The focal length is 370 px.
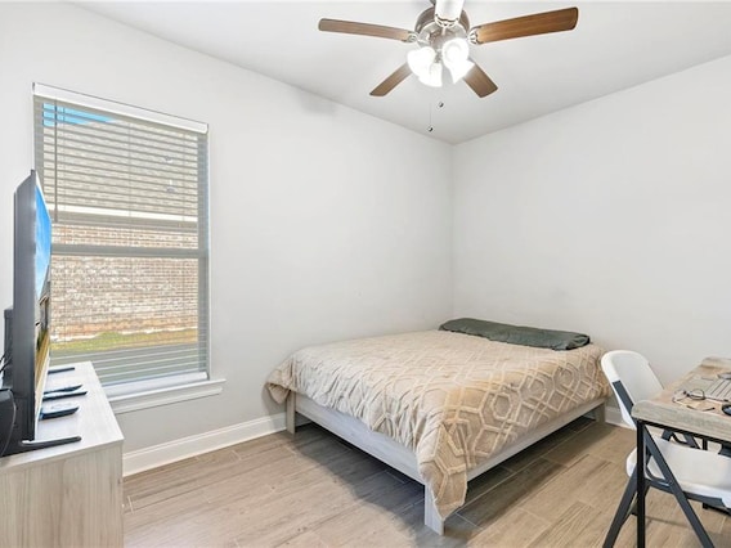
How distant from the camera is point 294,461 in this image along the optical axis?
238 centimetres

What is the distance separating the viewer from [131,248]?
2.32 m

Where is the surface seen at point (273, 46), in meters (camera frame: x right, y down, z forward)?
(-0.59, -1.47, 2.41)

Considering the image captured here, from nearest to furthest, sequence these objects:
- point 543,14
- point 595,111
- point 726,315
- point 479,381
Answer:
1. point 543,14
2. point 479,381
3. point 726,315
4. point 595,111

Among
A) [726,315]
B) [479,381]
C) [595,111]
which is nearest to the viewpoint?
[479,381]

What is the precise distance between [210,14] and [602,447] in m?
3.69

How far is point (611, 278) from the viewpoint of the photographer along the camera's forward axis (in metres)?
2.92

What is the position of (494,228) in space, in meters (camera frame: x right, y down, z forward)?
(1.35, -0.47, 3.75)

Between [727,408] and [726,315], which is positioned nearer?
[727,408]

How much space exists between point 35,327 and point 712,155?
3715 mm

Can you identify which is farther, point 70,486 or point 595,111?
point 595,111

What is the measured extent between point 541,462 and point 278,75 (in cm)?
323

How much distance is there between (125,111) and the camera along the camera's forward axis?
7.33ft

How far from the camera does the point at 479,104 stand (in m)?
3.12

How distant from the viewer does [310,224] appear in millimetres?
3013

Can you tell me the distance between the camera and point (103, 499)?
3.60ft

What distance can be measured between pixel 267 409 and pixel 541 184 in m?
3.07

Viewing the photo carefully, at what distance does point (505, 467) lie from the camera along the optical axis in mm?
2237

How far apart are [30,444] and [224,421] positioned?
1613mm

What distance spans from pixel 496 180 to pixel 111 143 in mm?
3217

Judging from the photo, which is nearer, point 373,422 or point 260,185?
point 373,422

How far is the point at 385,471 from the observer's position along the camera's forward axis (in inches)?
88.5

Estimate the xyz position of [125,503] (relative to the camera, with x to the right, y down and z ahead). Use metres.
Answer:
(-1.25, 1.20, 1.98)
